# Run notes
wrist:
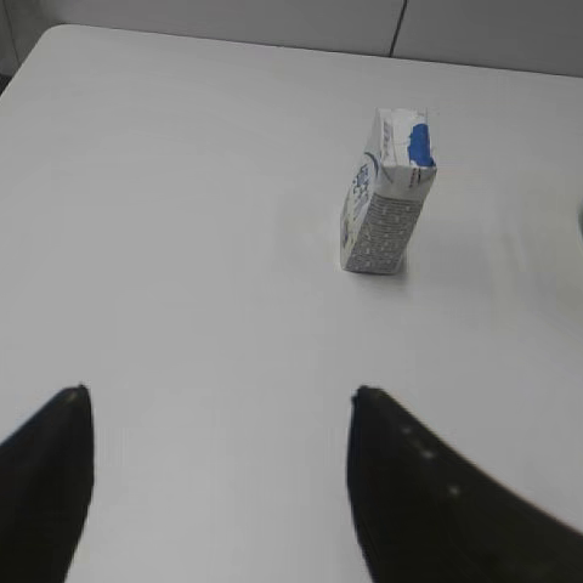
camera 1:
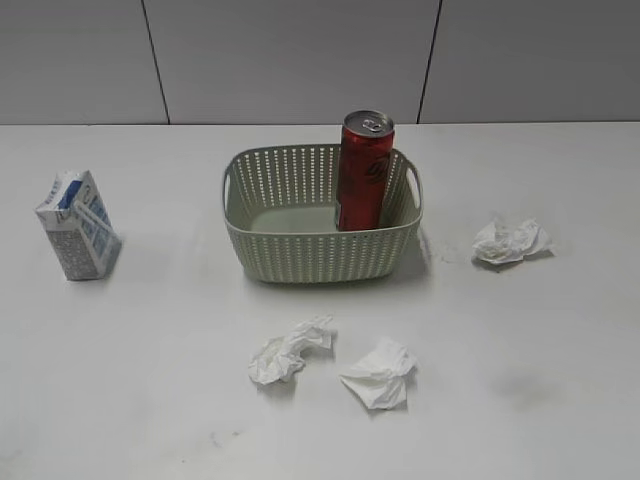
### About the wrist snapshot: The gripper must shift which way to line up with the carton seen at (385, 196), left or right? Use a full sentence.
In the photo, the carton seen at (385, 196) is found to the right of the gripper.

